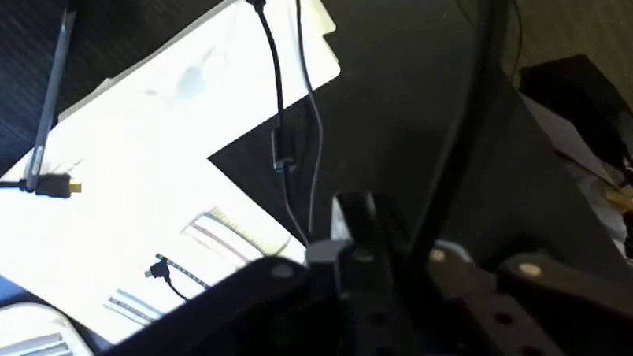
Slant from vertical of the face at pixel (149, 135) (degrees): 89
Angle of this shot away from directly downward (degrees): 34
